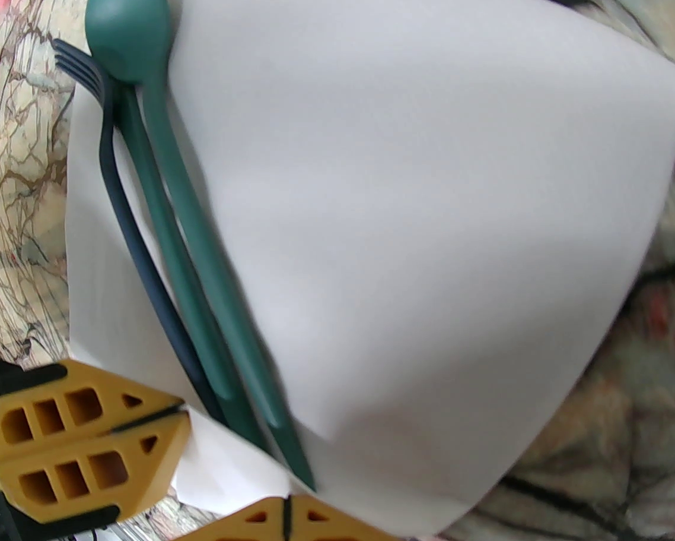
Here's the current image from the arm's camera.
estimated 3D distance, the dark fork at pixel (75, 63) to the teal spoon at pixel (127, 28): 3 cm
the dark fork at pixel (75, 63)-the white paper napkin at pixel (410, 225) closer to camera: the white paper napkin
estimated 3D distance, the spot at pixel (43, 319) to the spot at pixel (519, 281): 28 cm
the teal spoon at pixel (127, 28) depth: 9 cm
farther one between the spot at pixel (519, 281) and the spot at pixel (256, 461): the spot at pixel (256, 461)
